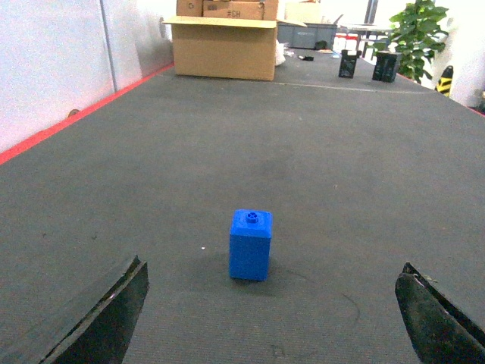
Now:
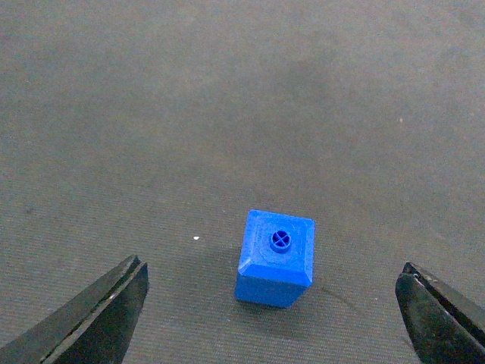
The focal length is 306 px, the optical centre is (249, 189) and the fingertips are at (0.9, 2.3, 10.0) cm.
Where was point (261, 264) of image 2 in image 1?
[242, 227]
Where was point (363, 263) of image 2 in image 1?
[314, 257]
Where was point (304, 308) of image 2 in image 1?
[276, 281]
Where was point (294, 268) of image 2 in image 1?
[260, 228]
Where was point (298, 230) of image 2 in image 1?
[262, 214]
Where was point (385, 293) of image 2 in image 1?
[329, 271]
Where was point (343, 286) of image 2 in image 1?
[301, 269]
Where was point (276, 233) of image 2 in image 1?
[250, 213]
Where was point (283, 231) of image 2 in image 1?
[253, 212]
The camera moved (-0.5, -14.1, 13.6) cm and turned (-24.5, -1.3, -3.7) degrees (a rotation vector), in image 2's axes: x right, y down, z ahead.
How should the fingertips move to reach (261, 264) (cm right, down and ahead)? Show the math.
In image 1: (242, 227)
Lens distortion: small
Without the rotation = (242, 227) rotated by (24.5, 1.3, 3.7) degrees = (251, 93)
Disparity in y = 93 - 264 = -171 px
Pixels from centre = 93 - 189 = -96 px
Depth = (focal length · move down - pixels from centre · move ahead) / disparity = (306 · (-14.1) - (-96) · 13.6) / (-171) = (-4314.6 - (-1305.6)) / (-171) = -3009 / (-171) = 17.6 cm
Right of the camera = (x - centre x) · depth / focal length = (261 - 249) · 17.6 / 306 = 0.7 cm
Down from the camera = (y - centre y) · depth / focal length = (264 - 189) · 17.6 / 306 = 4.3 cm
From the fingertips = (right, down, depth) - fingertips = (0.7, 4.3, 17.6) - (0.9, 2.3, 10.0) = (-0.2, 2.0, 7.6) cm
Between the fingers? no
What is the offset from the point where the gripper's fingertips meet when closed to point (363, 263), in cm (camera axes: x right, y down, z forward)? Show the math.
In image 1: (314, 257)
Lens distortion: small
Without the rotation = (314, 257) rotated by (24.5, 1.3, 3.7) degrees = (321, 129)
Disparity in y = 129 - 263 = -134 px
Pixels from centre = 129 - 189 = -60 px
Depth = (focal length · move down - pixels from centre · move ahead) / disparity = (306 · (-14.1) - (-60) · 13.6) / (-134) = (-4314.6 - (-816)) / (-134) = -3498.6 / (-134) = 26.1 cm
Right of the camera ≈ 9.8 cm
Down from the camera ≈ 6.4 cm
From the fingertips = (right, down, depth) - fingertips = (9.8, 6.4, 26.1) - (0.9, 2.3, 10.0) = (8.9, 4.1, 16.1) cm
Between the fingers? no
